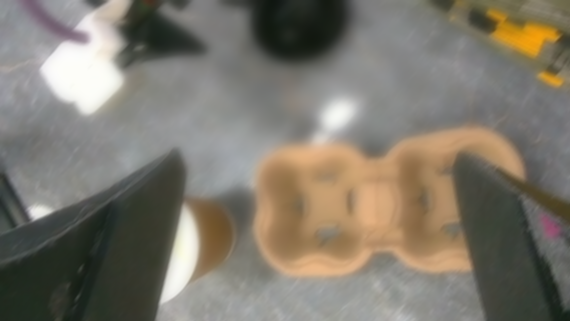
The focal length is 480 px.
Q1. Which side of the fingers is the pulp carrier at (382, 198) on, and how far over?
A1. Right 4.7 centimetres.

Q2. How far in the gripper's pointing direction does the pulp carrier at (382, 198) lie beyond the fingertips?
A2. 10.2 centimetres.

